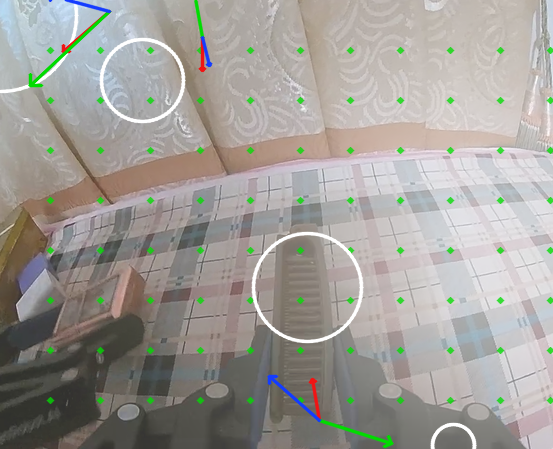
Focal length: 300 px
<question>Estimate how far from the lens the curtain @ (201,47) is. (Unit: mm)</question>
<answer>Close to 196 mm.</answer>
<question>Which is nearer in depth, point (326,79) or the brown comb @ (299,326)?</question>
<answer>The brown comb @ (299,326), it seems.</answer>
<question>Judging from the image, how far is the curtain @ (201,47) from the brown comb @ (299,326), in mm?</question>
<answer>Looks like 209 mm.</answer>
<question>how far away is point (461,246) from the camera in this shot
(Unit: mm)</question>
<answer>Its depth is about 159 mm.</answer>
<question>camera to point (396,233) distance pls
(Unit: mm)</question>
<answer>That's 179 mm.</answer>
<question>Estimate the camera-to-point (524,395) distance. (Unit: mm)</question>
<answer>84 mm, roughly.</answer>
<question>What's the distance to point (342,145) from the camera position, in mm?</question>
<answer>Its depth is about 252 mm.</answer>
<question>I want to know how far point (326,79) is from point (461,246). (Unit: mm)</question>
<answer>The distance is about 158 mm.</answer>
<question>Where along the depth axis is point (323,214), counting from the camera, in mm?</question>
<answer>205 mm.</answer>
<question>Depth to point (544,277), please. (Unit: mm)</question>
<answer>Around 125 mm.</answer>
